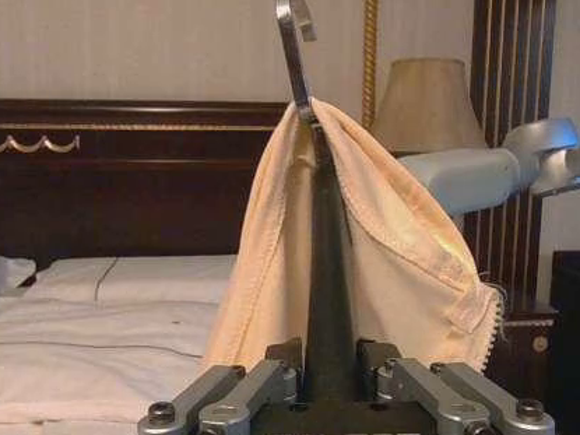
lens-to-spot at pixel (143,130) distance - 6 feet.
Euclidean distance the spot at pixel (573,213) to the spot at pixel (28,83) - 7 feet.
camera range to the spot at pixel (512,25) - 7 feet.
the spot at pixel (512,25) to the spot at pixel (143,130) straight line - 4 feet.
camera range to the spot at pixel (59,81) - 6 feet.
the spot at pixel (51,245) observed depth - 6 feet.
